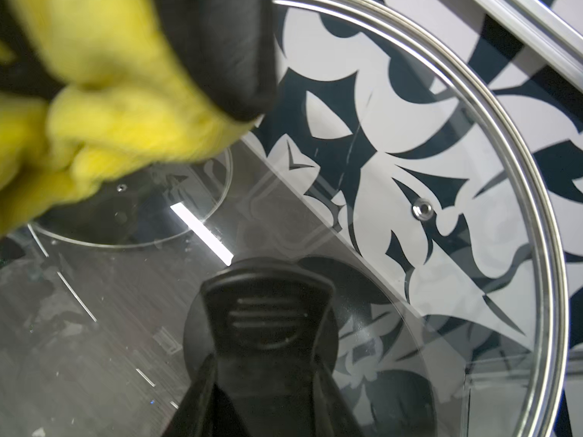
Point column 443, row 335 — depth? Maybe 59.6 centimeters.
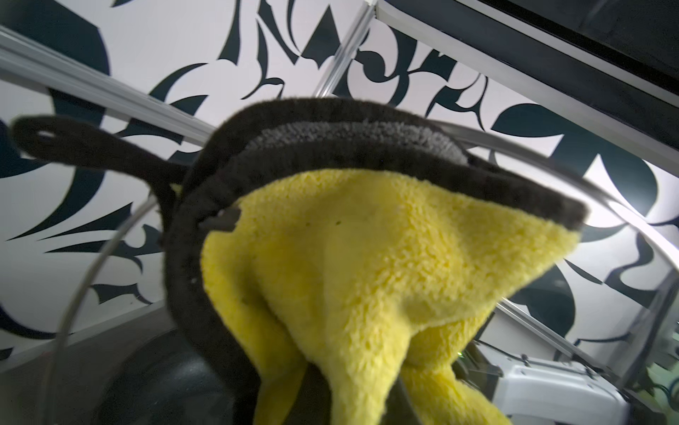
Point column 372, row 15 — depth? Maybe 75.8 centimeters.
